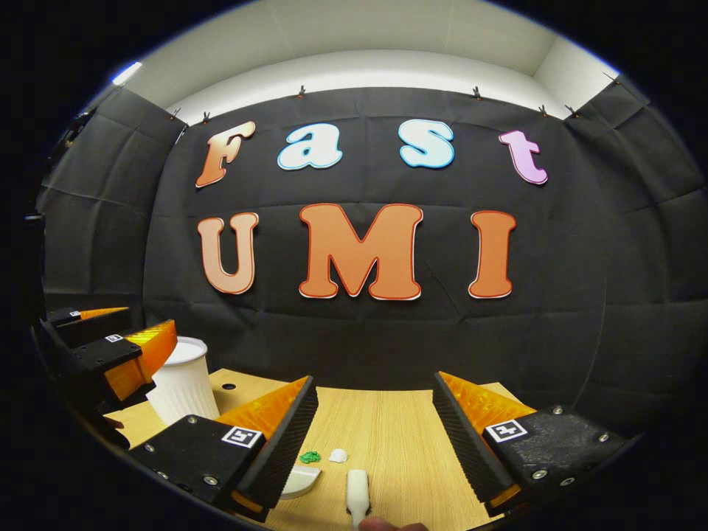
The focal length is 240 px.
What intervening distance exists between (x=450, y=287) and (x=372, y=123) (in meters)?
0.616

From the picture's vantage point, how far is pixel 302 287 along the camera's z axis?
2.161ft

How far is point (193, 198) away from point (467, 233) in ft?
3.137

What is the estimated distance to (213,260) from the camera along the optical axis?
697mm

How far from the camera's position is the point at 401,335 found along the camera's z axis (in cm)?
63.2

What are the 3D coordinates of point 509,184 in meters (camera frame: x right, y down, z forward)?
(0.471, -0.287, 0.571)

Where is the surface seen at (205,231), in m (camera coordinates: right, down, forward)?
(-0.519, -0.138, 0.699)

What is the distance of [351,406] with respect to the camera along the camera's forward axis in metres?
0.549

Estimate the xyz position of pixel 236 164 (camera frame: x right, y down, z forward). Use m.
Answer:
(-0.418, -0.405, 0.688)

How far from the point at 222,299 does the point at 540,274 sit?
104.4 centimetres

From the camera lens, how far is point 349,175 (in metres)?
0.635

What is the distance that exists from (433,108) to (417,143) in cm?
20.3

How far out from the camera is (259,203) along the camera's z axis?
67.4 centimetres

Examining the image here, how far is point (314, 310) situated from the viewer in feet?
2.183

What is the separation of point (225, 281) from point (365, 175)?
0.574m

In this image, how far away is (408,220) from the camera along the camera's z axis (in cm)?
60.9

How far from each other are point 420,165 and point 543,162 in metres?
0.472

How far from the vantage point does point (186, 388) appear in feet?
1.096
